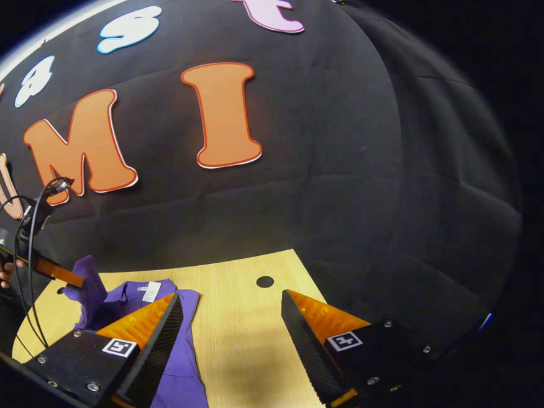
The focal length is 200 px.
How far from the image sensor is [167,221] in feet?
1.648

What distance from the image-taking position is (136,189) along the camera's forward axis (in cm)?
41.5

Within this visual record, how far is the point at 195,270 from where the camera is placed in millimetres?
629

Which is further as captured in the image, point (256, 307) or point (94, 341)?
point (256, 307)

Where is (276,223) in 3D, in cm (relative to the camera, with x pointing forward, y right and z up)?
(63.4, 1.4, -7.1)

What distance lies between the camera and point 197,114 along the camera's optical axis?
0.378m

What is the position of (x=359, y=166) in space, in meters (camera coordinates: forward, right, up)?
(0.579, 0.281, 0.134)

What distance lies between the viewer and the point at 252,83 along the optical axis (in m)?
0.382

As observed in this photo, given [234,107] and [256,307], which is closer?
[234,107]

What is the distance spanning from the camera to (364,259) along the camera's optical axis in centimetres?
73.4

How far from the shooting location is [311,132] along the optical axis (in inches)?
19.65

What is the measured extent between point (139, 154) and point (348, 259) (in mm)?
816

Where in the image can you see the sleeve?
[92, 289]

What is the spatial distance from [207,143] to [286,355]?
576 mm

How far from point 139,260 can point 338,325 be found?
2.276 ft

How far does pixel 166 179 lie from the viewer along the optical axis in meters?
0.434

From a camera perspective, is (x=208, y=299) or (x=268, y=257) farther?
(x=268, y=257)

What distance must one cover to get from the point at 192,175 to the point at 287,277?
1.465ft
